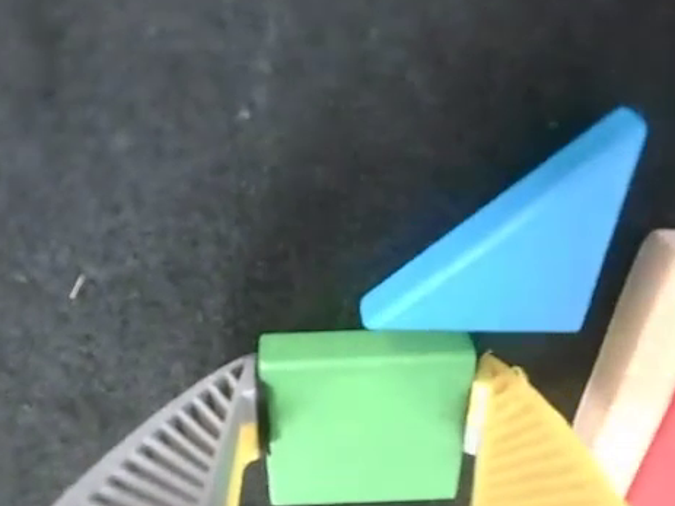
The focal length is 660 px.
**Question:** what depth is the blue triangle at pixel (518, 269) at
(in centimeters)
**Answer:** ~10.4 cm.

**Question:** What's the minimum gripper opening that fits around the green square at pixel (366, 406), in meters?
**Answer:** ~0.034 m.

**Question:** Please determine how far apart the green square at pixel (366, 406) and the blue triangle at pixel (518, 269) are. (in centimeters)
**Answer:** ~3.5 cm.

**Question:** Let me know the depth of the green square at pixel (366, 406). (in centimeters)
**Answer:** ~11.6 cm.

